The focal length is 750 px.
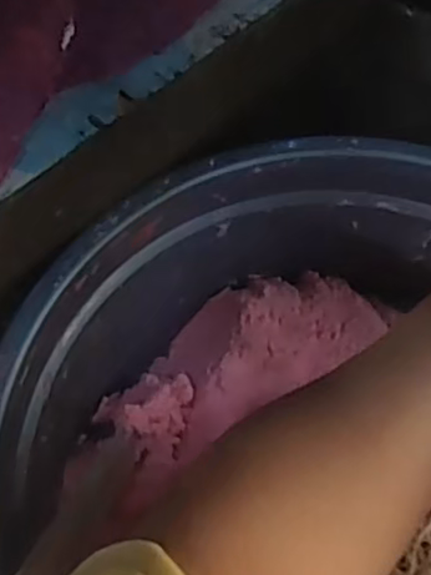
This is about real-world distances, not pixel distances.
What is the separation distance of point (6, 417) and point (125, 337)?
0.132m

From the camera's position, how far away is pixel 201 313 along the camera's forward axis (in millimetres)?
569

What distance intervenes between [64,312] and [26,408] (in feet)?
0.191

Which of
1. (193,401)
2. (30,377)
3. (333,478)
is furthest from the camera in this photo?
(193,401)

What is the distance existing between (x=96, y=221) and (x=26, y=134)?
0.072 m

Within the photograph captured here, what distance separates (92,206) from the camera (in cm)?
42.4

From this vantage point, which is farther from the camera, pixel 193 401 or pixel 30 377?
pixel 193 401

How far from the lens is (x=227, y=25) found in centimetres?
43.5

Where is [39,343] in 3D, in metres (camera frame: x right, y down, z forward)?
(-0.100, 0.032, 0.420)

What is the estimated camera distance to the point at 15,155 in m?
0.378

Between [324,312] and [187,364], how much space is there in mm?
111

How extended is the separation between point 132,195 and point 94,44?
90mm

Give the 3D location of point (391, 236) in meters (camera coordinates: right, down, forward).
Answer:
(0.131, -0.039, 0.571)

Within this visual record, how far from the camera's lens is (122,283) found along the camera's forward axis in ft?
1.555

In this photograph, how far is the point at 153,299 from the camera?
524 mm

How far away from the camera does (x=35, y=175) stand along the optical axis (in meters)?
0.378

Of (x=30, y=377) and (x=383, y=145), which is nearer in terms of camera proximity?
(x=30, y=377)

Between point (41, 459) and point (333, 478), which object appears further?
point (41, 459)

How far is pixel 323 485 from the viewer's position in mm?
274

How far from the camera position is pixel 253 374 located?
53.4cm

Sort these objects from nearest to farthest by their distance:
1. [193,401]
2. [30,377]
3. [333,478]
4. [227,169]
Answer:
[333,478], [30,377], [227,169], [193,401]

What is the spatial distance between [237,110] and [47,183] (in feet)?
0.455

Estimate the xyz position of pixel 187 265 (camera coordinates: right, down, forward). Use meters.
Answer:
(-0.020, -0.016, 0.536)
